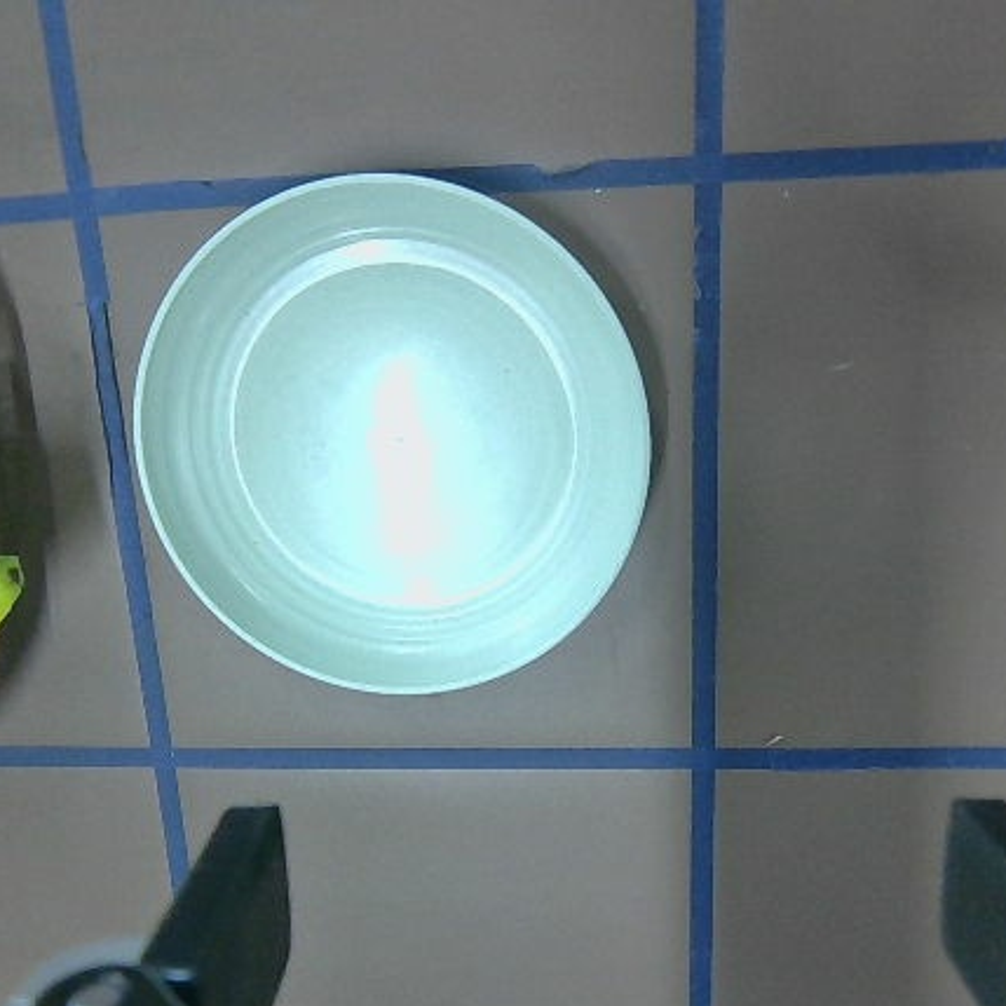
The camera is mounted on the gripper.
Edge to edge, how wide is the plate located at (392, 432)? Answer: 195 millimetres
